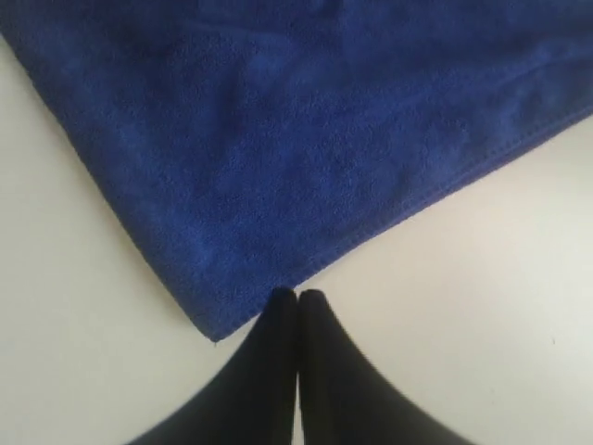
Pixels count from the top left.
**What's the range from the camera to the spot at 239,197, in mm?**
231 mm

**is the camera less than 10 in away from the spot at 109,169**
yes

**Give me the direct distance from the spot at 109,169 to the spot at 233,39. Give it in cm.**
8.5 cm

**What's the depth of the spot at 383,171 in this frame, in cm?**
24.3 cm

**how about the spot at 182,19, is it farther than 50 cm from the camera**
no

